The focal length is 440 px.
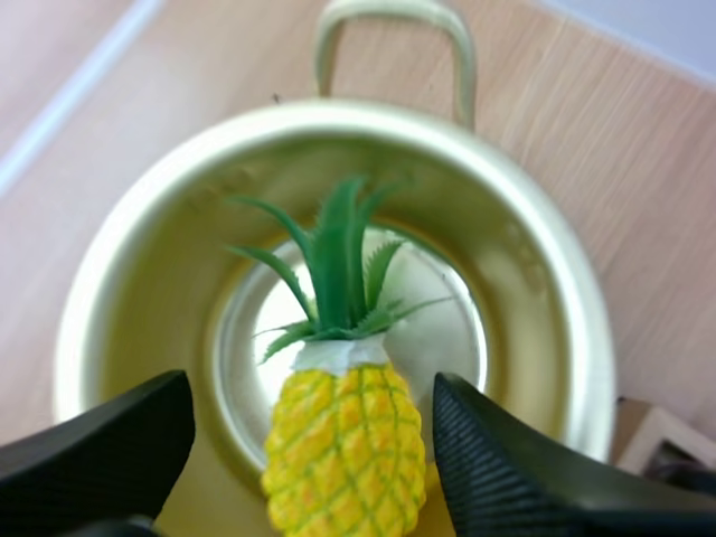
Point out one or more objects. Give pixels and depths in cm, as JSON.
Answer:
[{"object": "pot", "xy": [145, 280], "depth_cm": 15.4}, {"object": "pineapple", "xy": [347, 448], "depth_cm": 12.1}]

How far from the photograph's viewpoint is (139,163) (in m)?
0.241

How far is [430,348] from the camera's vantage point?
195mm

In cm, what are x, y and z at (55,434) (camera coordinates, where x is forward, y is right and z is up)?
(7.6, -5.4, -2.9)

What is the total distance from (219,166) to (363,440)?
102 millimetres

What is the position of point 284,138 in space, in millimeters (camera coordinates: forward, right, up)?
(149, -26, 46)

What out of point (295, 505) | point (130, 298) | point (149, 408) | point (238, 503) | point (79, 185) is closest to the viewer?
point (149, 408)

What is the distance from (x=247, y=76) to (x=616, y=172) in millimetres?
202

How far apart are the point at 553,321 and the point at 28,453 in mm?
132

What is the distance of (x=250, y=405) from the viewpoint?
197 millimetres

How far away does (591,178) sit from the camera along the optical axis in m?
0.210

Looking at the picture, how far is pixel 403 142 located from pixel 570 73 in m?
0.138

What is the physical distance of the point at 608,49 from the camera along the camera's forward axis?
22.3 centimetres

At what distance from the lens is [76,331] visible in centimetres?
14.1

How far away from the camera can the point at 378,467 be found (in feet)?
0.403

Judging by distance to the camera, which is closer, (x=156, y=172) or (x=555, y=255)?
(x=555, y=255)

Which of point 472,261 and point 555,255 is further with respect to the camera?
point 472,261

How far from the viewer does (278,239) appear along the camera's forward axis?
195mm
